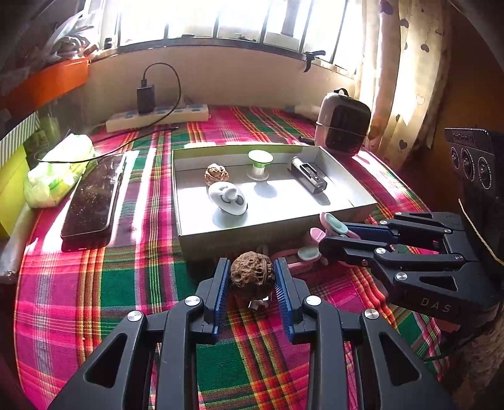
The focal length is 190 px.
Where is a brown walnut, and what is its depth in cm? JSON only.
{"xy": [252, 275], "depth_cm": 10.5}
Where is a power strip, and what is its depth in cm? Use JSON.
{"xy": [128, 120], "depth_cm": 34.3}
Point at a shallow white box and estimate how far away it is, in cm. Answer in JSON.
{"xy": [282, 211], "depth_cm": 23.1}
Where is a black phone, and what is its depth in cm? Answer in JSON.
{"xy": [88, 222], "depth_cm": 16.0}
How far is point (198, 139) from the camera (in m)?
0.335
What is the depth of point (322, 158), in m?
0.309
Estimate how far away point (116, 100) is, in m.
0.381
